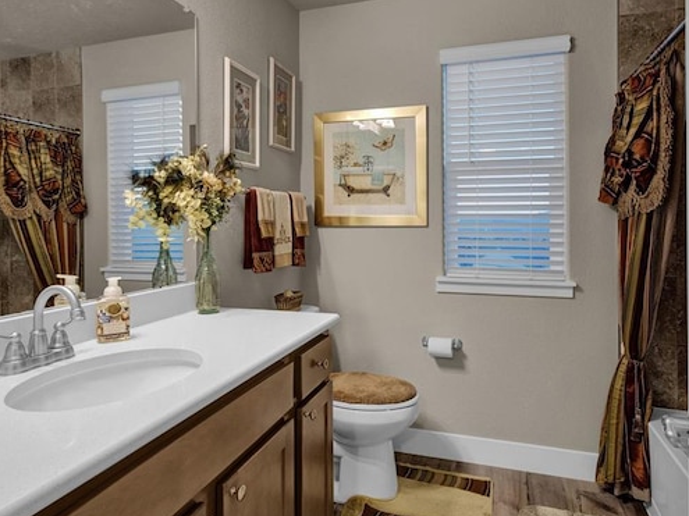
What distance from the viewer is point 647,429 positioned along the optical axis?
212 centimetres

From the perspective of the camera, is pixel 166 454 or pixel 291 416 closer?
pixel 166 454

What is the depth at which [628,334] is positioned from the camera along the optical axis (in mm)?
2129

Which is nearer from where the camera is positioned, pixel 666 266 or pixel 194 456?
pixel 194 456

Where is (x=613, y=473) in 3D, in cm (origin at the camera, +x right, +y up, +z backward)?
(123, -98, -219)

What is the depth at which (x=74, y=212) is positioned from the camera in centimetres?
140

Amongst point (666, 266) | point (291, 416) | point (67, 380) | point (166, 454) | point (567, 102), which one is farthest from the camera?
point (567, 102)

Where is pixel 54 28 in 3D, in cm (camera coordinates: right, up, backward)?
(-81, 64, -129)

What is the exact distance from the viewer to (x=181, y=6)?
1745 millimetres

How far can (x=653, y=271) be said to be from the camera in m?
2.02

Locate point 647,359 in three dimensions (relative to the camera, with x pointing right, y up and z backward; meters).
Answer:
(1.46, -0.49, -2.28)

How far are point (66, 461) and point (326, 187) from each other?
2.22 m

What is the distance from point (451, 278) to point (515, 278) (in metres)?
0.33

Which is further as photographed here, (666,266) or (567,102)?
(567,102)

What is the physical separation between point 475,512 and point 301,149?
2068mm

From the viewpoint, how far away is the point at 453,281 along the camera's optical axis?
8.38 feet

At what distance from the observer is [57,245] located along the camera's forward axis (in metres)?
1.34

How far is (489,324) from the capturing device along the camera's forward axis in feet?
8.29

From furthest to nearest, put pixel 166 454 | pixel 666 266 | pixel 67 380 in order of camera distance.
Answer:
pixel 666 266 > pixel 67 380 > pixel 166 454

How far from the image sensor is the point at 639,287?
2.07 metres

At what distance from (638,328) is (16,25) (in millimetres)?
2511

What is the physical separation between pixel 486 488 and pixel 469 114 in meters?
1.88

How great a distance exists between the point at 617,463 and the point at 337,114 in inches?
88.5
